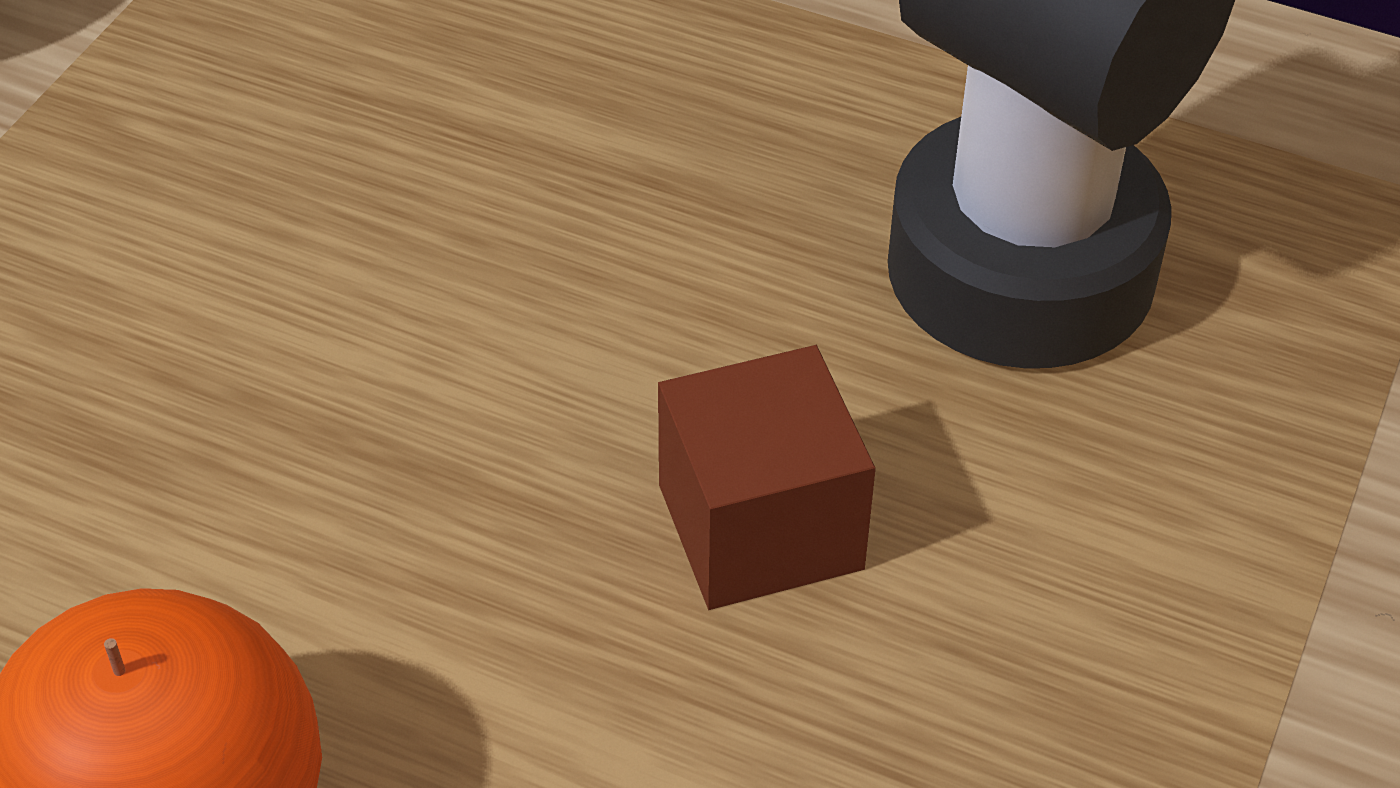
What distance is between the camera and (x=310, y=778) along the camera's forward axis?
1.601 ft

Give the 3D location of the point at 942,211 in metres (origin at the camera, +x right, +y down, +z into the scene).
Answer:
(0.066, -0.049, 0.608)

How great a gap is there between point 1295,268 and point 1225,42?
0.10 meters

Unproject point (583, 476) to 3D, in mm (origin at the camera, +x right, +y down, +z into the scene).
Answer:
(-31, 22, 592)

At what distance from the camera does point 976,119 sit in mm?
581

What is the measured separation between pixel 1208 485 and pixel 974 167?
104 millimetres

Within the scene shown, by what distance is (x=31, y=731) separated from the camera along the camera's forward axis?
1.524 ft

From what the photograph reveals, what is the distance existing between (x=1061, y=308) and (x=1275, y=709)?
119 millimetres

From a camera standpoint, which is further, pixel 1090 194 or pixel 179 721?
pixel 1090 194

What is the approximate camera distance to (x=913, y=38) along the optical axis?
70.8cm

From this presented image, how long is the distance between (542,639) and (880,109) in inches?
8.56

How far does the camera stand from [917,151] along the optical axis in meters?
0.62

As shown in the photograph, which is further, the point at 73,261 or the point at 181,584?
the point at 73,261

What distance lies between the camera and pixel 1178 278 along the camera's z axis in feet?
2.10

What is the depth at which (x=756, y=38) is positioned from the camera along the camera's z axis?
707mm

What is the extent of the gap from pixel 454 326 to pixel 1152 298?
194 millimetres

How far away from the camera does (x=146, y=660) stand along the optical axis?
18.52 inches

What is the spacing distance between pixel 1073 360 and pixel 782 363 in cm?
9.5

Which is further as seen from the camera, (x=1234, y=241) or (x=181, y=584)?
(x=1234, y=241)

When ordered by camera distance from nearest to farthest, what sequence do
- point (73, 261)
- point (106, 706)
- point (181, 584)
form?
point (106, 706), point (181, 584), point (73, 261)

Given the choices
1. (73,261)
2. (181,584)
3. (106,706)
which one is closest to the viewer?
(106,706)

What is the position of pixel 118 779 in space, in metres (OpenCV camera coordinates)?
(-0.119, 0.079, 0.458)

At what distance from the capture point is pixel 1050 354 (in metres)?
0.61
